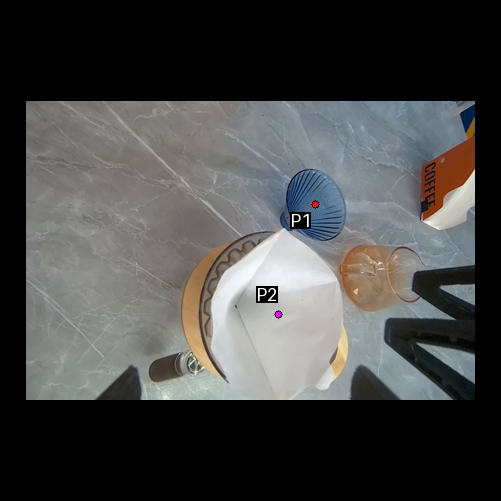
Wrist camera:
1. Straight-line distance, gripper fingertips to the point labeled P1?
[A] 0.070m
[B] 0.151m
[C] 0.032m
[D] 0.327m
D
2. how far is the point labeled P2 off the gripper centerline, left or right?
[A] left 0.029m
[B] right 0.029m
B
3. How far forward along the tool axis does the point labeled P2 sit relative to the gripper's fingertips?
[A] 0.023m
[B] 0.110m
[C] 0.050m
B
